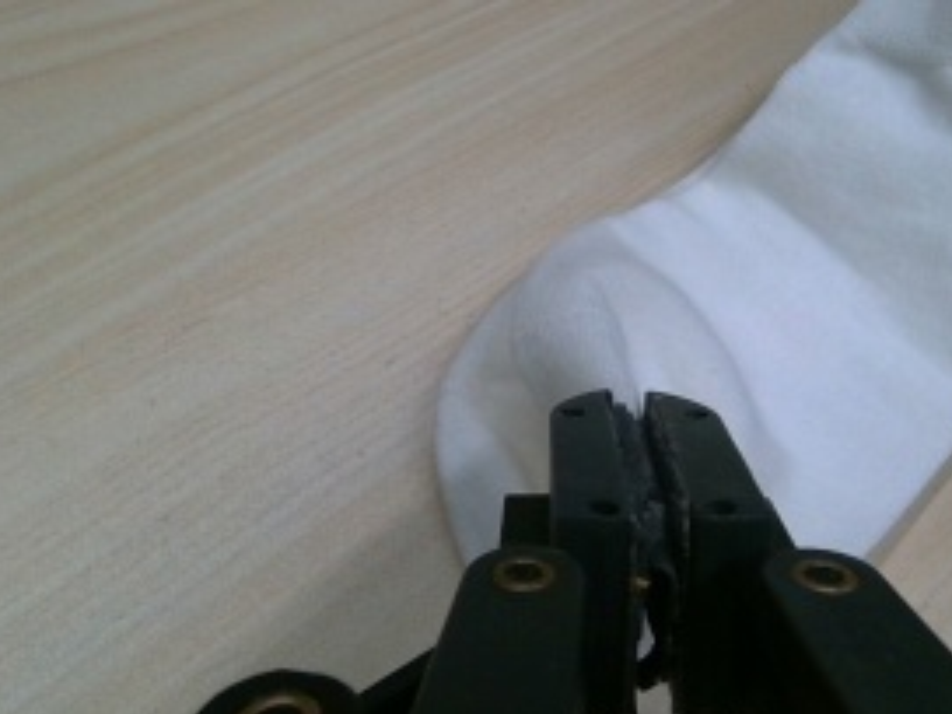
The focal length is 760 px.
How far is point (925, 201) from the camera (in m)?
0.163
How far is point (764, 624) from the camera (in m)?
0.068
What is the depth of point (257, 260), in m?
0.149
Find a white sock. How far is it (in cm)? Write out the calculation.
Location: (827, 292)
Edges: (686, 178), (925, 480)
Size in pixels = √((925 - 686)² + (480 - 178)²) = 385 px
True size ≈ 8.3 cm
Distance from the camera = focal length · true size / size in pixels = 760 · 8.3 / 385 = 16.4 cm
